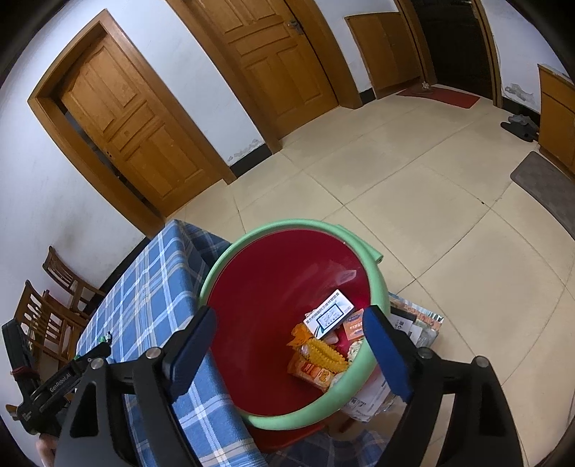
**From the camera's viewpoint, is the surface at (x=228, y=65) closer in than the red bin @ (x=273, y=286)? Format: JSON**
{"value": false}

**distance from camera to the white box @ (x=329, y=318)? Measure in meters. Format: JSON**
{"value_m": 0.375}

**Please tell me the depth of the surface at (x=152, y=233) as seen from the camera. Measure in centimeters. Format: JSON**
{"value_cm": 174.3}

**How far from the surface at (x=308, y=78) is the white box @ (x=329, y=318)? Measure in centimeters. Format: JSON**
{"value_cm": 207.4}

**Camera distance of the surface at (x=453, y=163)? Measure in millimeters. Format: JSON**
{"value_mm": 836}

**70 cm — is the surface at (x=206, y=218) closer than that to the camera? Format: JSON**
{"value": false}

